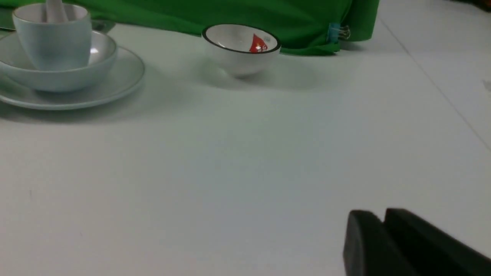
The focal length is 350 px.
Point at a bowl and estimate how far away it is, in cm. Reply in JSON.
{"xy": [243, 39], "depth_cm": 54.6}
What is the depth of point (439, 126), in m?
0.48
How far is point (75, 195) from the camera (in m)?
0.29
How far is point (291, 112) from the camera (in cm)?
45.6
